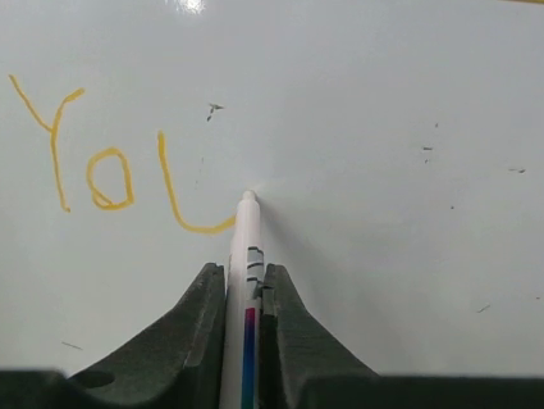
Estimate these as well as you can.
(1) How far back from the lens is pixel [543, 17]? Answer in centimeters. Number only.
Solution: 14.8
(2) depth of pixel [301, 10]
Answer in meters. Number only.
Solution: 0.166
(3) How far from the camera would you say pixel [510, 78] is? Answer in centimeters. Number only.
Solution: 15.5
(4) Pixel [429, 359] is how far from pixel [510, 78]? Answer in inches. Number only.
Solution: 3.8
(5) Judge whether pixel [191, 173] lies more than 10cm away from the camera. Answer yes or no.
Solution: Yes
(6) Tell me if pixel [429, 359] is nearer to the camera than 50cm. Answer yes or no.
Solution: Yes
